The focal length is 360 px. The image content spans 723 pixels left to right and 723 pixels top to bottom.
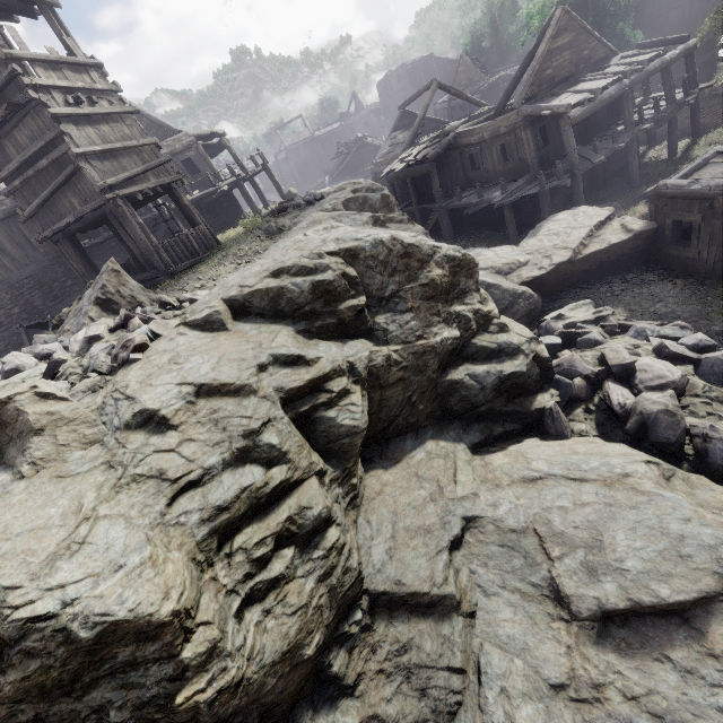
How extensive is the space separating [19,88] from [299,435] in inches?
500

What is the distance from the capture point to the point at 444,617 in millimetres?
5539

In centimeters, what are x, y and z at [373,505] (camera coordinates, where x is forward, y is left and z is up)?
(655, -21, -261)

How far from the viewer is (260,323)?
666cm

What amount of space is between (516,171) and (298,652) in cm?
2228

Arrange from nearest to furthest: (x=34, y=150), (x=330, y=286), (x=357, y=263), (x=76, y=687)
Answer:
(x=76, y=687), (x=330, y=286), (x=357, y=263), (x=34, y=150)

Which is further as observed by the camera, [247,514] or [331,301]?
[331,301]

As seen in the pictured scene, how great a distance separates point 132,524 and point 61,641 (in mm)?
966

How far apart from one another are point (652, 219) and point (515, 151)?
28.2ft

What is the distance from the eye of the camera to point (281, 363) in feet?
18.9

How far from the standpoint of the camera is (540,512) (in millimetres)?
6309

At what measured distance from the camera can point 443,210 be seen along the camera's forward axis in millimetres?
22109

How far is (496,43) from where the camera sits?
4747 cm

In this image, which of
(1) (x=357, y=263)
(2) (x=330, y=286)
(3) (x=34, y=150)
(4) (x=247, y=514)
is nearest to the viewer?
(4) (x=247, y=514)

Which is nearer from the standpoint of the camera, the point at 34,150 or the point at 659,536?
the point at 659,536

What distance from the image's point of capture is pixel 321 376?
584cm

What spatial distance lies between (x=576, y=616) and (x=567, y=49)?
968 inches

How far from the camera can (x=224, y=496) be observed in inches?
165

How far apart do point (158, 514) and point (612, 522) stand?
6.54 meters

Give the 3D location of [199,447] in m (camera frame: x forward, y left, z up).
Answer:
(4.48, 2.01, -1.07)

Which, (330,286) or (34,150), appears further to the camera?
(34,150)

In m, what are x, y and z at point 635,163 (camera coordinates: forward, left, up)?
(18.89, -14.32, 10.36)

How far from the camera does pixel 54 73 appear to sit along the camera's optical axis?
1054 centimetres
